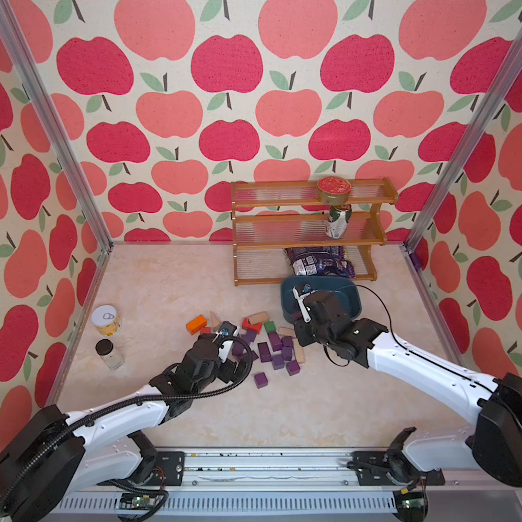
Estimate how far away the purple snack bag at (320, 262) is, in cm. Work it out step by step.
Opposite edges: (290, 262), (350, 262)
True size ≈ 20.2 cm
Size in pixels = 350 - 290 = 60 px
Focal length ≈ 320 px
Depth = focal length * true size / size in pixels = 320 * 20.2 / 60 = 107.7 cm
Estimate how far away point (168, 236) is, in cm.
125.8
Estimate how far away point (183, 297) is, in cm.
108.2
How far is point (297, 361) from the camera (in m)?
0.921
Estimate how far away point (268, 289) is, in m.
1.090
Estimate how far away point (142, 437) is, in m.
0.684
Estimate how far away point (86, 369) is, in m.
0.914
